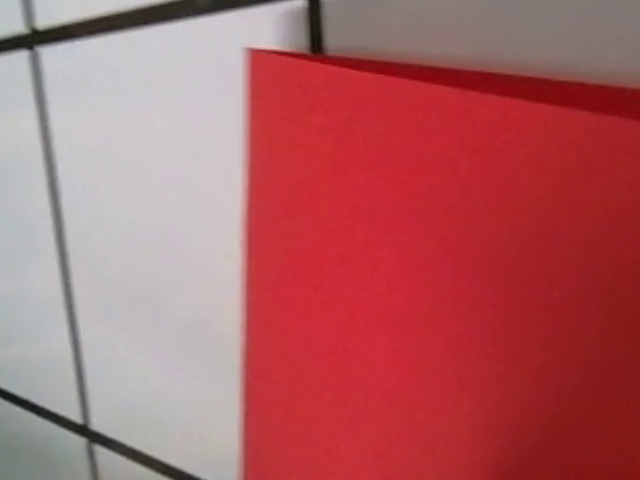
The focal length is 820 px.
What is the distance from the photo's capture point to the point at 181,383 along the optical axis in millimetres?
183

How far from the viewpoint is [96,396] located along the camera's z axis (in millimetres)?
215

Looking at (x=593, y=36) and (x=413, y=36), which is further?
(x=413, y=36)

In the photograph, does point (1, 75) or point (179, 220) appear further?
point (1, 75)

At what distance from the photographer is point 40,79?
8.17 inches

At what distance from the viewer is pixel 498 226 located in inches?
3.69

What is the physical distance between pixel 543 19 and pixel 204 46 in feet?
0.240

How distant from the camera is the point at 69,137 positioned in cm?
20.2

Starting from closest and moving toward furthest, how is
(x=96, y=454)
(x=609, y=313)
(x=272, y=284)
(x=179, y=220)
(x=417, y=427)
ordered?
1. (x=609, y=313)
2. (x=417, y=427)
3. (x=272, y=284)
4. (x=179, y=220)
5. (x=96, y=454)

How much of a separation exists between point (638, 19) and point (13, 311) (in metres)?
0.201

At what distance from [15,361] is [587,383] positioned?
0.203 metres

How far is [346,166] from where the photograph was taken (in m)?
0.112

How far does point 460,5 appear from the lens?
0.368ft

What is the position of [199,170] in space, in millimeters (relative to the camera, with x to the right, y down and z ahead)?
(-23, -13, 165)

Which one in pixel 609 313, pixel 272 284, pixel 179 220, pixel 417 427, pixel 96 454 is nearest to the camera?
pixel 609 313

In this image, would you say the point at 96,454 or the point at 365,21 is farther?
the point at 96,454

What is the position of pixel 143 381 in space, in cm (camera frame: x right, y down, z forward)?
(-4.1, 3.3, 19.5)

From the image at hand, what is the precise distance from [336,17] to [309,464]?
7.0 centimetres

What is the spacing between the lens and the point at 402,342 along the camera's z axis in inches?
4.27

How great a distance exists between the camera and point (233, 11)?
0.149 m

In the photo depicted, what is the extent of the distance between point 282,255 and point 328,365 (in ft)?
0.059

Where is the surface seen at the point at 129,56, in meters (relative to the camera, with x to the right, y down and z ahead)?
(-0.038, -0.037, 0.177)

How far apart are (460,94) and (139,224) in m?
0.105
